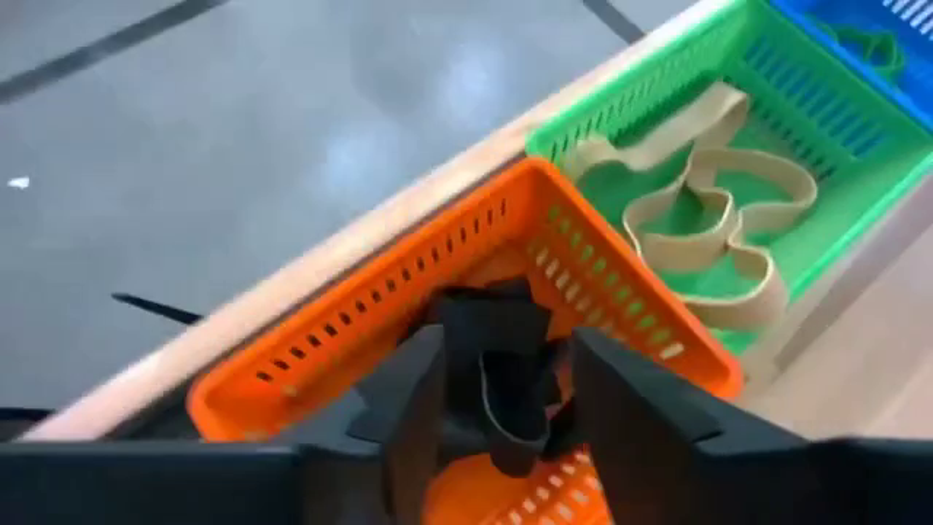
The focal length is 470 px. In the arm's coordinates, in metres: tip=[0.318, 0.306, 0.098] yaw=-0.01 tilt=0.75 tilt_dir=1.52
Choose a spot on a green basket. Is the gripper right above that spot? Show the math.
Green basket: at (817, 146)
Where the gripper would land: (492, 392)
Offset right in the image ≈ 0.170 m
Offset up in the image ≈ 0.123 m
Image right, in the arm's axes = (cos(yaw), sin(yaw)) = (cos(-0.01), sin(-0.01)) = (1.000, -0.010)
Image up, in the arm's axes = (-sin(yaw), cos(yaw)) = (0.010, 1.000)
Move = offset right · image right + offset up · image up = 0.170 · (1.000, -0.010) + 0.123 · (0.010, 1.000) = (0.171, 0.121) m
Goal = tip + move = (0.318, 0.306) + (0.171, 0.121) = (0.489, 0.427) m
Length of the move = √(0.171² + 0.121²) = 0.209 m
Lined up (within 0.02 m)? 0.209 ≥ 0.02, so no
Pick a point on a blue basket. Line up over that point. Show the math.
Blue basket: at (875, 37)
Where the gripper would land: (492, 392)
Offset right in the image ≈ 0.237 m
Offset up in the image ≈ 0.209 m
Image right, in the arm's axes = (cos(yaw), sin(yaw)) = (cos(-0.01), sin(-0.01)) = (1.000, -0.010)
Image up, in the arm's axes = (-sin(yaw), cos(yaw)) = (0.010, 1.000)
Move = offset right · image right + offset up · image up = 0.237 · (1.000, -0.010) + 0.209 · (0.010, 1.000) = (0.239, 0.207) m
Goal = tip + move = (0.318, 0.306) + (0.239, 0.207) = (0.557, 0.513) m
Length of the move = √(0.239² + 0.207²) = 0.316 m
Lined up before the move (within 0.02 m)? 0.316 ≥ 0.02, so no
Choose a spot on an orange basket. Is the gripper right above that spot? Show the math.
Orange basket: at (439, 277)
Where the gripper would land: (492, 392)
Offset right in the image ≈ -0.021 m
Offset up in the image ≈ 0.049 m
Image right, in the arm's axes = (cos(yaw), sin(yaw)) = (cos(-0.01), sin(-0.01)) = (1.000, -0.010)
Image up, in the arm's axes = (-sin(yaw), cos(yaw)) = (0.010, 1.000)
Move = offset right · image right + offset up · image up = -0.021 · (1.000, -0.010) + 0.049 · (0.010, 1.000) = (-0.021, 0.049) m
Goal = tip + move = (0.318, 0.306) + (-0.021, 0.049) = (0.297, 0.355) m
Length of the move = √((-0.021)² + 0.049²) = 0.053 m
Lined up (within 0.02 m)? 0.053 ≥ 0.02, so no
